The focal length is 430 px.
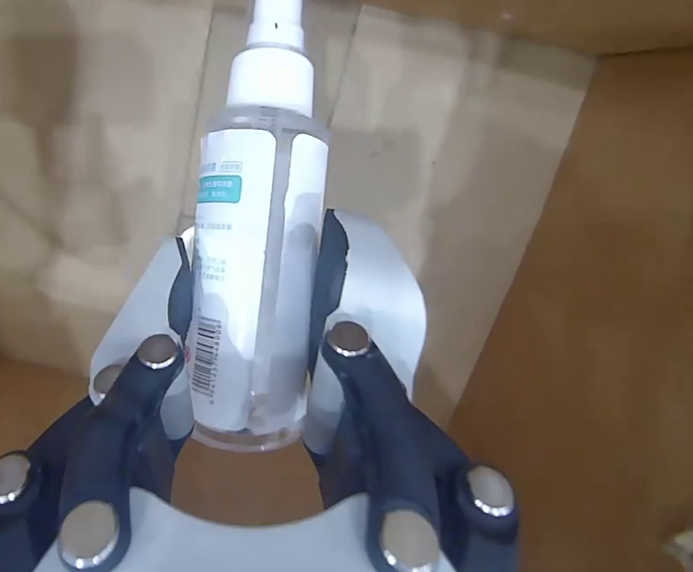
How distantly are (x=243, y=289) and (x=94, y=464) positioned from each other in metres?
0.059

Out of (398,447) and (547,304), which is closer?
(398,447)

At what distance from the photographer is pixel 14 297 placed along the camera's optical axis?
0.687 ft

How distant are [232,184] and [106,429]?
0.069m

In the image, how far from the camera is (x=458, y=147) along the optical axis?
0.211m

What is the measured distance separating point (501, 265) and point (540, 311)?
3.0 cm

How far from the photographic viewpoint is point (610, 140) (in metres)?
0.197

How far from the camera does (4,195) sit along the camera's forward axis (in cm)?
18.9

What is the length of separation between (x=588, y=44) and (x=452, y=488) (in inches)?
7.66

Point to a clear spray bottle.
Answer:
[259,223]

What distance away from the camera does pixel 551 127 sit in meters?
0.213

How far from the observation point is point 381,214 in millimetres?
218

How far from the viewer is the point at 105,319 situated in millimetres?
222

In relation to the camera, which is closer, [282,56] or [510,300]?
[282,56]

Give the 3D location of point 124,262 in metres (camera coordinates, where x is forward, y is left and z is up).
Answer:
(0.212, 0.122, 0.011)

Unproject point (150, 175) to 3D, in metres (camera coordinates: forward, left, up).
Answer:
(0.198, 0.100, 0.055)

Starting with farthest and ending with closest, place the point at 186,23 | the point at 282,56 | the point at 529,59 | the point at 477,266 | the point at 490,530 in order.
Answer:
the point at 477,266, the point at 529,59, the point at 186,23, the point at 282,56, the point at 490,530

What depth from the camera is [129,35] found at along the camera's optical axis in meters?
0.172
